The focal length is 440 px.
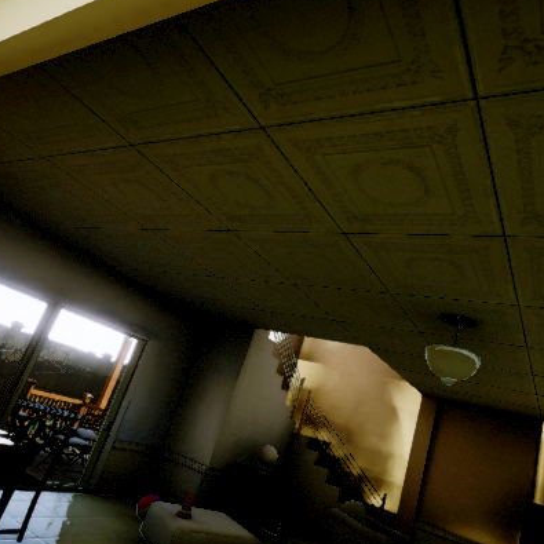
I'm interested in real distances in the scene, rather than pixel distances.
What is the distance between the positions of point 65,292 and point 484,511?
6.95 m

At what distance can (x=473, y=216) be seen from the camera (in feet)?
7.43

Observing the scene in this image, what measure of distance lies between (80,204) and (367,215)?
2706 millimetres

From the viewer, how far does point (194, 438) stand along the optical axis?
6534 mm

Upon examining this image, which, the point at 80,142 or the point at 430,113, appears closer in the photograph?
the point at 430,113

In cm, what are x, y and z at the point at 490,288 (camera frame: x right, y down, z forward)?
(154, 12, 295)

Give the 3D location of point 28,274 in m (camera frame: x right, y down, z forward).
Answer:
(-2.69, 0.05, 5.22)

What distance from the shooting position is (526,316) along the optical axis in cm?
317

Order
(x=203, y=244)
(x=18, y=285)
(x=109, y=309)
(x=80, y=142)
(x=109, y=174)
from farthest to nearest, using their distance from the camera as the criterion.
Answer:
(x=109, y=309) > (x=18, y=285) > (x=203, y=244) > (x=109, y=174) > (x=80, y=142)

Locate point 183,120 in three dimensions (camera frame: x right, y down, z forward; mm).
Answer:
(-440, -771, 2378)

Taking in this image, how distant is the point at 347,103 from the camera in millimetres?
1856

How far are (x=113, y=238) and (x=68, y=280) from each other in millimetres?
1214

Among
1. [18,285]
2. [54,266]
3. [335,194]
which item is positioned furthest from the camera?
[54,266]

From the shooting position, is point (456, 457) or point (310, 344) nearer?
point (456, 457)

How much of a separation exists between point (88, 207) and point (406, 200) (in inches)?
115

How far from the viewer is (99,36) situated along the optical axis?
1.39 m

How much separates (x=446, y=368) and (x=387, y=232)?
146cm

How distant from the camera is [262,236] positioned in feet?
11.3

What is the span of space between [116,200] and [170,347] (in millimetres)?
3572

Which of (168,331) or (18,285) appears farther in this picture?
(168,331)

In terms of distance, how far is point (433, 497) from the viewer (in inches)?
277

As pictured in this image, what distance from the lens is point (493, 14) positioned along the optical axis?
4.29ft

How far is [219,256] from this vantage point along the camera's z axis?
4217mm
